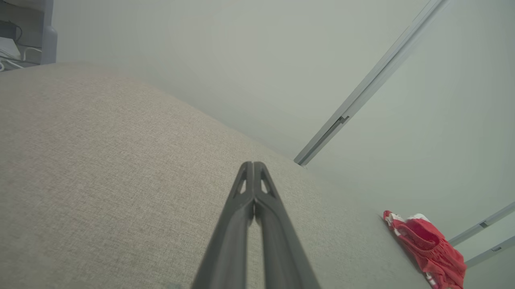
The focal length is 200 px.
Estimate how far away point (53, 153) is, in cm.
18.6
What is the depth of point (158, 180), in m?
0.224
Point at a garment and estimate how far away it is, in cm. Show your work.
Location: (430, 251)
Edge pixels: (413, 257), (443, 235)
Apparent size = √((443 − 413)² + (257 − 235)²) = 37 px
Real size ≈ 7.6 cm
Distance = focal length × real size / apparent size = 200 × 7.6 / 37 = 41.1 cm
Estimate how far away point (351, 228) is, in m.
0.372
